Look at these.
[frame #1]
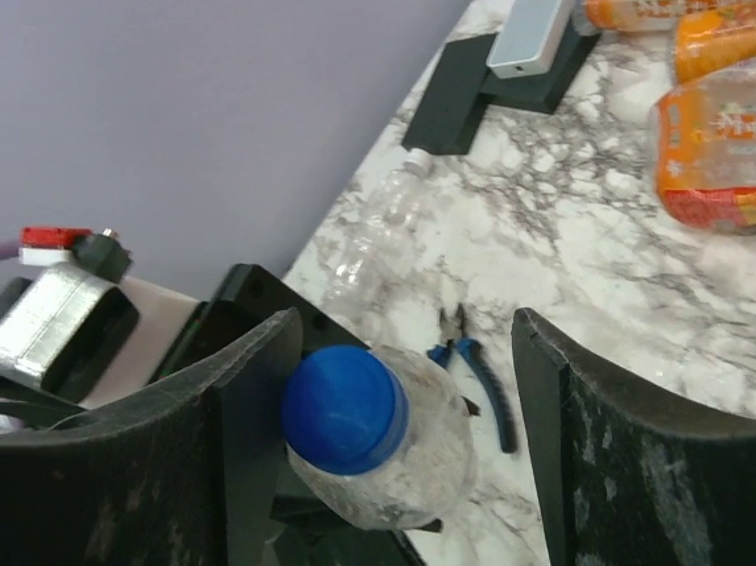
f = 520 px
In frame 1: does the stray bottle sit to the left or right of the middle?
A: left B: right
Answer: B: right
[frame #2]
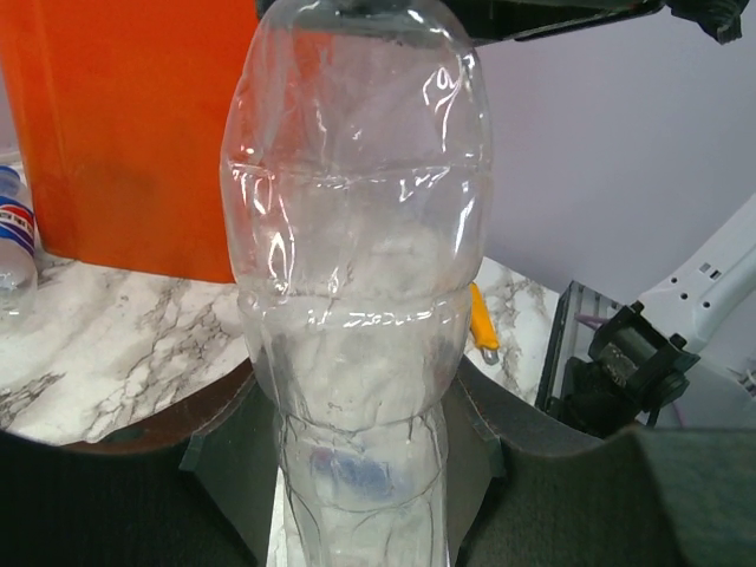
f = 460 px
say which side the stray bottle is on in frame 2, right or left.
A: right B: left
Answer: B: left
